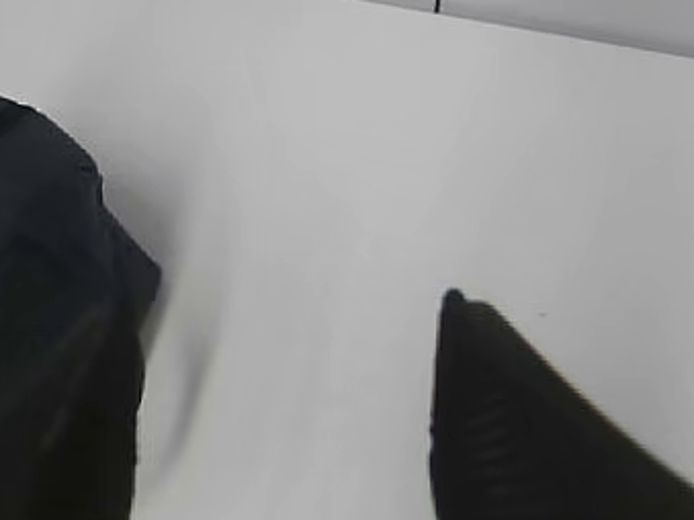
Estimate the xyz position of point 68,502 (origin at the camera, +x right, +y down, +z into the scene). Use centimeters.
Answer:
(-2.5, 2.1, 9.1)

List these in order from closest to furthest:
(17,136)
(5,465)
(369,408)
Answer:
(5,465), (17,136), (369,408)

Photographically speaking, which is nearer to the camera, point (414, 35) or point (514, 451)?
point (514, 451)

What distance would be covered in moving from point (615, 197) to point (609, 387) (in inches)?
5.30

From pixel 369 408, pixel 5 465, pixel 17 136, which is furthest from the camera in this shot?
pixel 369 408

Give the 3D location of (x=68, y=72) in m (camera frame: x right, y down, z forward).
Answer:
(-0.207, -0.139, 0.729)

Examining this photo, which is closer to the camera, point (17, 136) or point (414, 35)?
point (17, 136)

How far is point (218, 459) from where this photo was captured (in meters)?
0.594

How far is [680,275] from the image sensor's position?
0.649 meters

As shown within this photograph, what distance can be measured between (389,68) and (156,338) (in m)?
0.262

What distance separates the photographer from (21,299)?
47.4cm

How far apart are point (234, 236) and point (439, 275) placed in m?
0.136

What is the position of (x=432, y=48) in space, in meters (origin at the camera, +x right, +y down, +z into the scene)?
(0.064, -0.157, 0.739)

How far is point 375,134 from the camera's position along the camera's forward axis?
0.702m

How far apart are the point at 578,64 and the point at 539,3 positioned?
0.053 metres

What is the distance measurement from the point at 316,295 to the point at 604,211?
0.651 feet

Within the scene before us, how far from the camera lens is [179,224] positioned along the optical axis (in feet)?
2.191

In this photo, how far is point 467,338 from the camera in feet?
0.358

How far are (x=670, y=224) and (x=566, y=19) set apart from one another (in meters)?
0.172

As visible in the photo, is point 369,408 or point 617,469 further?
point 369,408

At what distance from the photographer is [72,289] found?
1.649ft

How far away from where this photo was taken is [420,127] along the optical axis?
70.4cm

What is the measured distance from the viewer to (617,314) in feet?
2.089
